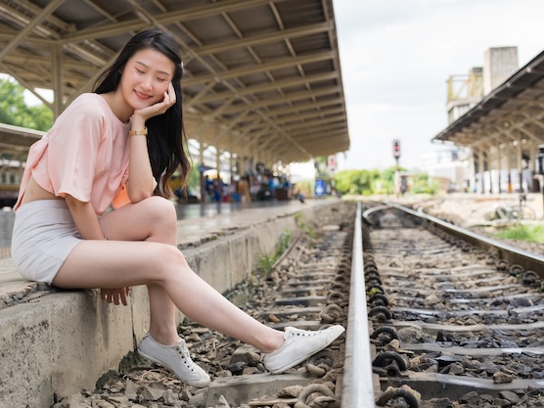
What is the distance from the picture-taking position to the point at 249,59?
54.5 feet

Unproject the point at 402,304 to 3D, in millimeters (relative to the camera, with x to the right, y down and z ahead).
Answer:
(893, 689, 4104)

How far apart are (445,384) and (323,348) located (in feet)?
1.86

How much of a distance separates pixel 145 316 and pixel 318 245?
6405 millimetres

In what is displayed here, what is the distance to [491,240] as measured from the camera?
7.43 m

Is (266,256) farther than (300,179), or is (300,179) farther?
(300,179)

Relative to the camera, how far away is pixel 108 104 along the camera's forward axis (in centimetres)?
255

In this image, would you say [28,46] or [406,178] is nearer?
[28,46]

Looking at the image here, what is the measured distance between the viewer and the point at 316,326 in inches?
134

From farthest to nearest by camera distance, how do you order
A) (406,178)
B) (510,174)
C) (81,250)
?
1. (406,178)
2. (510,174)
3. (81,250)

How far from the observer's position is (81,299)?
7.95 feet

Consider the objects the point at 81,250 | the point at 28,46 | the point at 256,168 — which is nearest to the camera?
the point at 81,250

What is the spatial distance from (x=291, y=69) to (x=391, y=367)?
17.0m

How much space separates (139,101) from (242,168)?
27459mm

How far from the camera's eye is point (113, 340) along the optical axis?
8.97 feet

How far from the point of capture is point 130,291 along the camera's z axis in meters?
3.03

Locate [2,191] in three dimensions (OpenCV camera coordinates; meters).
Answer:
(-12.21, -0.58, 27.57)

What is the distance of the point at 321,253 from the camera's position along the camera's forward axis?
26.4ft

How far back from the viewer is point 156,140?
2755mm

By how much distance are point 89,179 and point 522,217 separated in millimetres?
13212

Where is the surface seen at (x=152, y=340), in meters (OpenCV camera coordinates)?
(-0.53, 0.60, 2.67)

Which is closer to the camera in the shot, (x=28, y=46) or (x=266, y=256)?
(x=266, y=256)

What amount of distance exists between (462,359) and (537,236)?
7447mm
